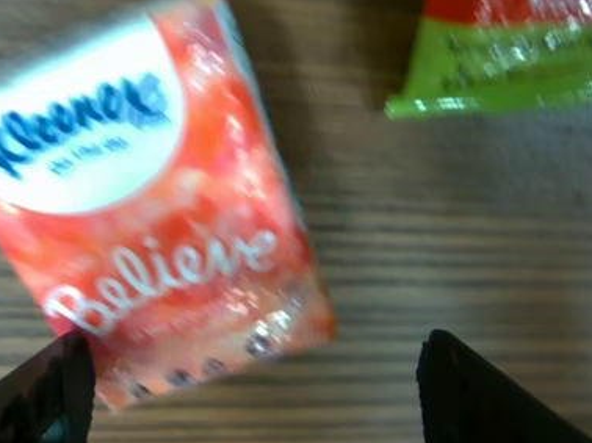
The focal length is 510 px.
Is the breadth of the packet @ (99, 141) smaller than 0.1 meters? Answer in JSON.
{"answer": true}

